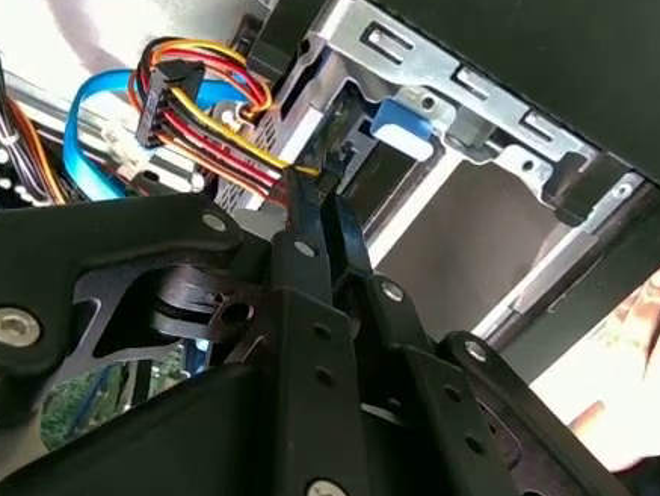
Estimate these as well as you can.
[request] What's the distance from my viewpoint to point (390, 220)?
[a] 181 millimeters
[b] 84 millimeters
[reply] a
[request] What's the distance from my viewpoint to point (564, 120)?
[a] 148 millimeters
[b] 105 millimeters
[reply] a
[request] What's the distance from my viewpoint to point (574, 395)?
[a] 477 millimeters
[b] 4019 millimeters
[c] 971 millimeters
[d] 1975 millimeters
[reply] a
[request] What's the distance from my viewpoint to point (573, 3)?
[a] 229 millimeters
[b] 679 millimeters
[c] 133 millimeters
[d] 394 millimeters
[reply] c
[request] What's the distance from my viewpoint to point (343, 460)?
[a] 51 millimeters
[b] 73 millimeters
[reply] b
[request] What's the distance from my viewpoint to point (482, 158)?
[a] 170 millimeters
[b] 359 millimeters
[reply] a
